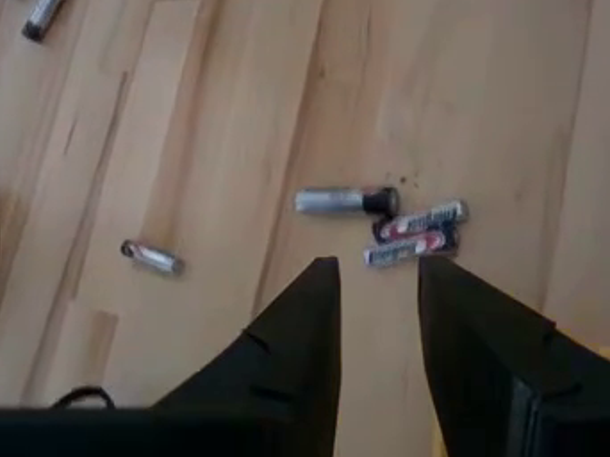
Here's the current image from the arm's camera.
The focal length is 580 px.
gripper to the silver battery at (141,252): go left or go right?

left

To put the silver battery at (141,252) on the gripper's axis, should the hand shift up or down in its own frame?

down

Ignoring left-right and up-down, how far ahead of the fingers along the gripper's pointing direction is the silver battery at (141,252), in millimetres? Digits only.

204

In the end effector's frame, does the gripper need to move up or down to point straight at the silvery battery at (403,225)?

down

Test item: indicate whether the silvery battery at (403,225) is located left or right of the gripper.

right

